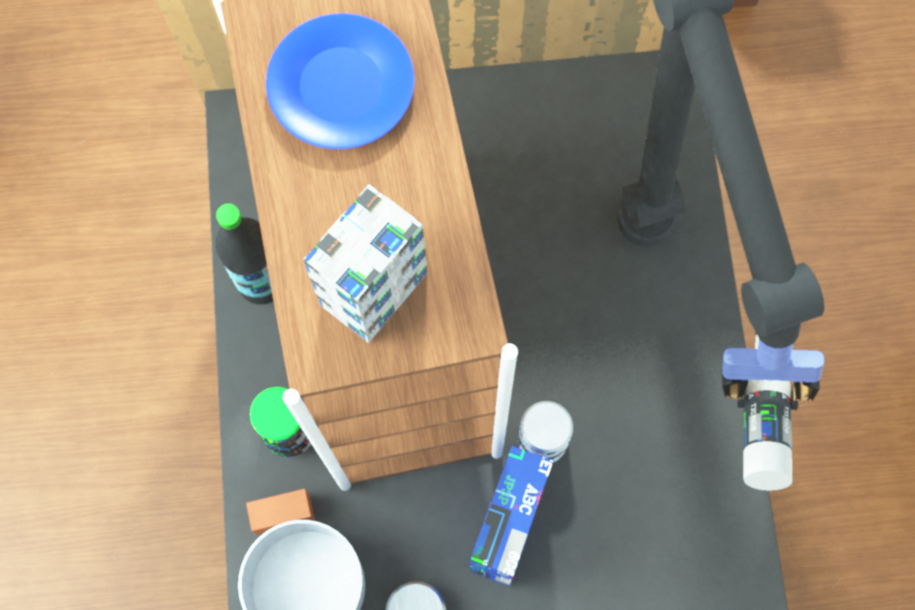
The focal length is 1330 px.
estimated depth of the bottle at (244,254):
1.84m
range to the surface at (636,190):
1.96m
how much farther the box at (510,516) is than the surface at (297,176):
0.33m
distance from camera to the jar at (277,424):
1.85m
